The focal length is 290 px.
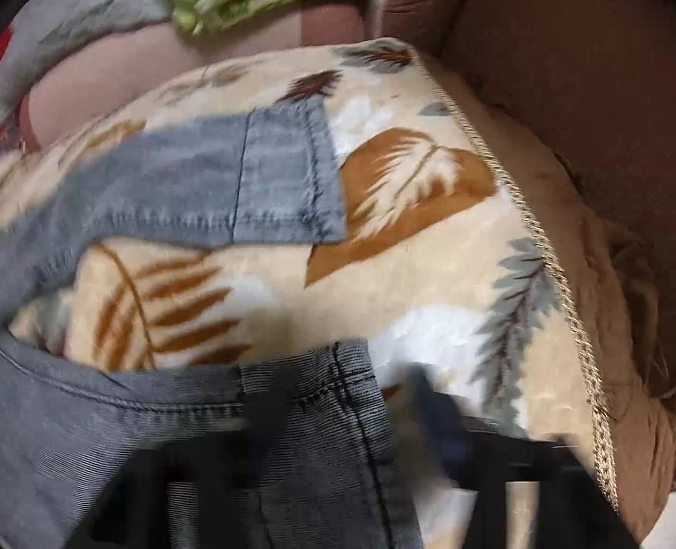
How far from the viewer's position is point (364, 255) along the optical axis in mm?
162

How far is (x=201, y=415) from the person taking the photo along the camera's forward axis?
0.103 m

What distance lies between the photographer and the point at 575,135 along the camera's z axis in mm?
196

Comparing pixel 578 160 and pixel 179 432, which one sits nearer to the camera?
pixel 179 432

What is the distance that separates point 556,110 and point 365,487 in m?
0.370

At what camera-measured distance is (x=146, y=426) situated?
3.84 inches

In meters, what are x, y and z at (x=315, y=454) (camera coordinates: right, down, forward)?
(-0.010, 0.074, 0.102)

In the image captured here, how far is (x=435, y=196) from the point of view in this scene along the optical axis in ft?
0.581

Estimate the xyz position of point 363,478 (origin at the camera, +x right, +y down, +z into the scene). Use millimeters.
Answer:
(10, 83, 96)

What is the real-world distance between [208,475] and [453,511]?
0.362ft

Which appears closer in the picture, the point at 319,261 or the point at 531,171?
the point at 319,261

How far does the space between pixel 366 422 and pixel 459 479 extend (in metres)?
0.048

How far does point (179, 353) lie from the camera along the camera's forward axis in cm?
13.4

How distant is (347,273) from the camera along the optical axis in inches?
6.20

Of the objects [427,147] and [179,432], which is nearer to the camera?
[179,432]

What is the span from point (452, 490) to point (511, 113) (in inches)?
15.24

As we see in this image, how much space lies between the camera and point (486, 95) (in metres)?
0.296
